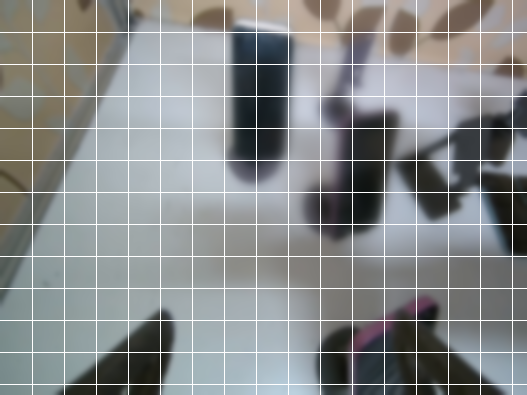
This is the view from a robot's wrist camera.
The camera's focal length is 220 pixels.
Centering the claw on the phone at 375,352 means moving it 6.1 cm right and 6.0 cm down.
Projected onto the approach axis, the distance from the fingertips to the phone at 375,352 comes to 2.3 cm.
